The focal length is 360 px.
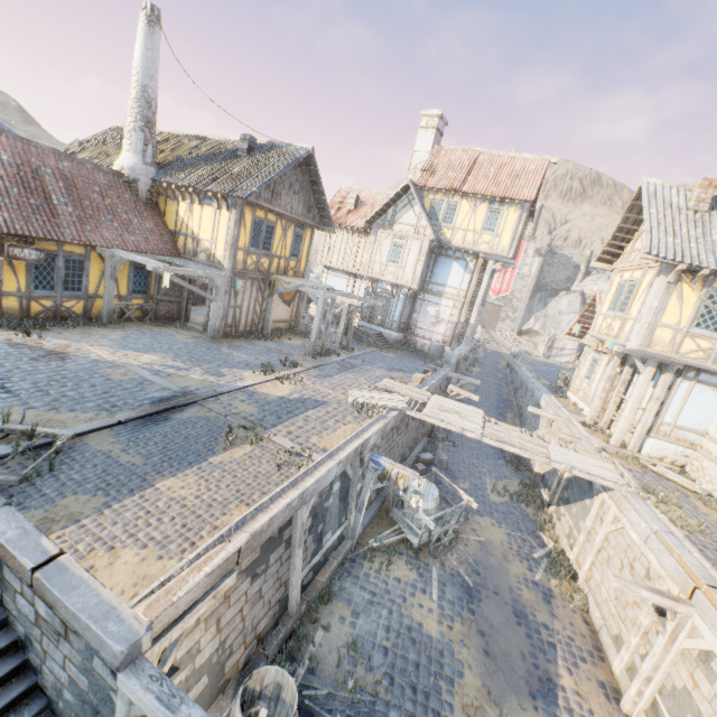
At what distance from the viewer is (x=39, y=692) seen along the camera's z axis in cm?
485

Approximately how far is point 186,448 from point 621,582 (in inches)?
366

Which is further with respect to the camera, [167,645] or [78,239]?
[78,239]

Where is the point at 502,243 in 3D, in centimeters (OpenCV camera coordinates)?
(821, -655, 2044)

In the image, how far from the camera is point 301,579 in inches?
317

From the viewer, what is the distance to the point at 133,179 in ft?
49.3

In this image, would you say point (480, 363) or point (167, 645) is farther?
point (480, 363)

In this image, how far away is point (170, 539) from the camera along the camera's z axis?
531 cm

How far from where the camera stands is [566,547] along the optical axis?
41.0 ft

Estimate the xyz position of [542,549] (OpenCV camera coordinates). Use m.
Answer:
(6.23, 6.46, 12.12)

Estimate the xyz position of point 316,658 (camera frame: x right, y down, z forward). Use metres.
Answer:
(-0.86, 6.12, 7.32)

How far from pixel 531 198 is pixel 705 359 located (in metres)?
11.4

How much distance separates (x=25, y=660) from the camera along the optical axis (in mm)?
4871

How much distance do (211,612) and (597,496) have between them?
38.1 ft

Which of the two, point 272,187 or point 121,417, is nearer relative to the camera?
point 121,417

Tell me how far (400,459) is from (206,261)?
1169 centimetres

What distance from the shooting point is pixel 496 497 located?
15.0m

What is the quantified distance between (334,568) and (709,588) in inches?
309

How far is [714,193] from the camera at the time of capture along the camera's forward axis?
1285cm

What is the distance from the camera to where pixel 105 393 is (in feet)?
29.1

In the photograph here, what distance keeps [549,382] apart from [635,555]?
1720 cm

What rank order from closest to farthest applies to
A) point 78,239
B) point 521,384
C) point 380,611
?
1. point 380,611
2. point 78,239
3. point 521,384

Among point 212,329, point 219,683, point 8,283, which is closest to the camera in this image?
point 219,683
